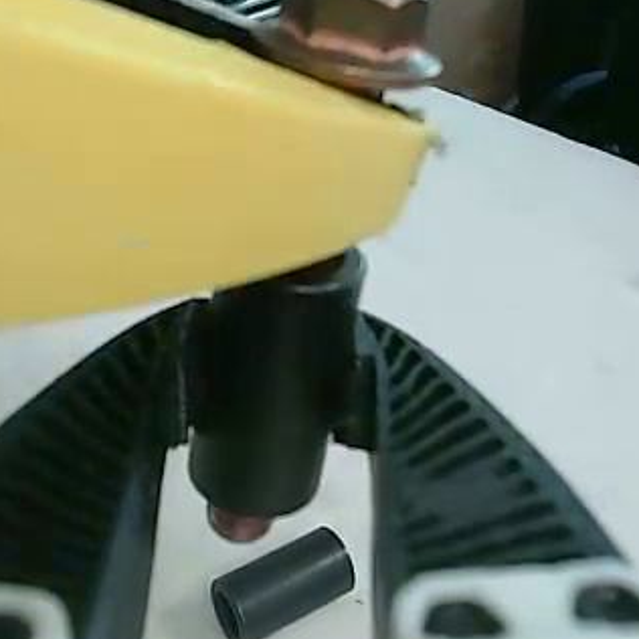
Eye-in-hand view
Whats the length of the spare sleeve Tip to tip, the spare sleeve measures about 1.5 inches.
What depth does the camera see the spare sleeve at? The z-distance from the camera to the spare sleeve is 9.2 inches.
